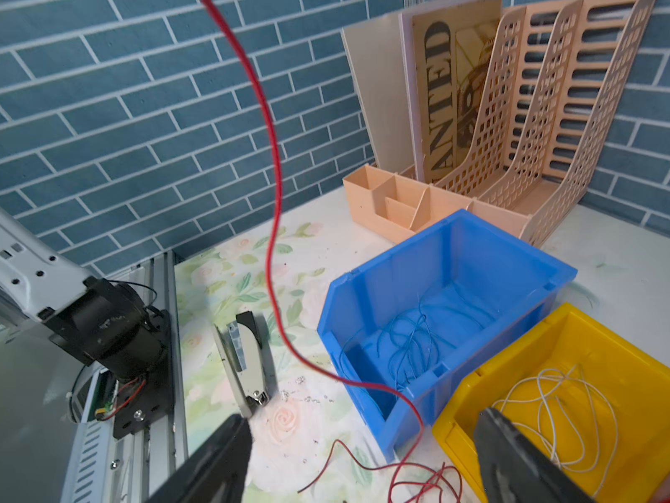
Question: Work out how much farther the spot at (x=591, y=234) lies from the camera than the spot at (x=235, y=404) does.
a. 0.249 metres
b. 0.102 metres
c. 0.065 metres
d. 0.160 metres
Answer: c

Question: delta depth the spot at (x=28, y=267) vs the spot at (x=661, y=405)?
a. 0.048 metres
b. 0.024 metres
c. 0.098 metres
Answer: c

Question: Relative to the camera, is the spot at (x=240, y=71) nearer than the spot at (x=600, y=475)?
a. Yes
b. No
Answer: b

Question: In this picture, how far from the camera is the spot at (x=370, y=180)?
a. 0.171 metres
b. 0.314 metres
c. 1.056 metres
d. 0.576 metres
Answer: d

